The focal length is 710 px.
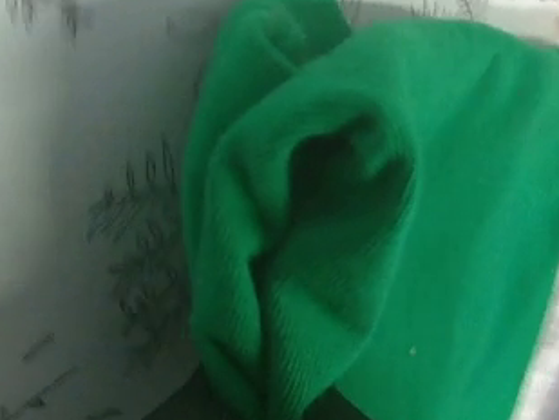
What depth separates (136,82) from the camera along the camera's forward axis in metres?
0.110

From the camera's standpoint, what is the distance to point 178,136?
121 mm

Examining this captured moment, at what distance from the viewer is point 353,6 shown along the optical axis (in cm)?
14.7

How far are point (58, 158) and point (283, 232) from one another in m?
0.036

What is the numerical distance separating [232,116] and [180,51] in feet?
0.043

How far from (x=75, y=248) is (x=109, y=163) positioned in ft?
0.048

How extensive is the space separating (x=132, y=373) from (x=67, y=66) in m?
0.064

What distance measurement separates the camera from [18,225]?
10.2 centimetres

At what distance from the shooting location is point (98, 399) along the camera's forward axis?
13.1 cm

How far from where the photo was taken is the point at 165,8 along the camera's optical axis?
109 mm

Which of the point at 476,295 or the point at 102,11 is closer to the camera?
the point at 102,11

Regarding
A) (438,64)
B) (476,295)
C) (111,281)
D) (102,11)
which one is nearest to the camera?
(102,11)

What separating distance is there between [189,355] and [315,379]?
53 mm

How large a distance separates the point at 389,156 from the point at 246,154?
0.026 meters

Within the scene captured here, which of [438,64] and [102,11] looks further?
[438,64]

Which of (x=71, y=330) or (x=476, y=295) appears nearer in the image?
(x=71, y=330)

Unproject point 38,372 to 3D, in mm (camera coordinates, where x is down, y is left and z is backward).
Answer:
(27, 40, -116)

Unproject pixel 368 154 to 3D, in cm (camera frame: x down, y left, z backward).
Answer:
(-0.9, -1.5, -11.8)

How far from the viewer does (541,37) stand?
238 millimetres

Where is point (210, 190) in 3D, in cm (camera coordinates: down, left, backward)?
(-0.3, 1.0, -10.7)

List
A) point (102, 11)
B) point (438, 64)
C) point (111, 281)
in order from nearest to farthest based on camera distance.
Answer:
point (102, 11)
point (111, 281)
point (438, 64)

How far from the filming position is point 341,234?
0.116 m

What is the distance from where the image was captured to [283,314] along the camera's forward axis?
0.106 metres
